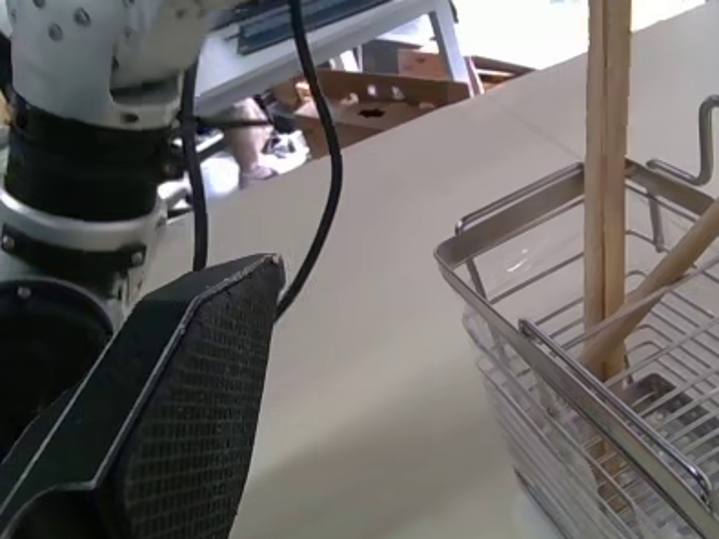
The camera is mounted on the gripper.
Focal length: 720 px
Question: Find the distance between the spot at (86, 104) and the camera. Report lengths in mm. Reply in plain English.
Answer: From the lens, the spot at (86, 104) is about 256 millimetres away.

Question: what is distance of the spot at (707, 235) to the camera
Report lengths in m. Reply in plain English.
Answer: The spot at (707, 235) sits 0.203 metres from the camera.

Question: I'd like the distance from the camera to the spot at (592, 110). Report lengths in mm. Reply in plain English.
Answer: Measured from the camera, the spot at (592, 110) is 242 millimetres away.

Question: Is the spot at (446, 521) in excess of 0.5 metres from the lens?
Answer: no

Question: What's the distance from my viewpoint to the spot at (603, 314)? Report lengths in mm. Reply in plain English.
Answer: The spot at (603, 314) appears at a camera distance of 264 millimetres.

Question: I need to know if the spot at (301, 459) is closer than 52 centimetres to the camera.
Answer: yes

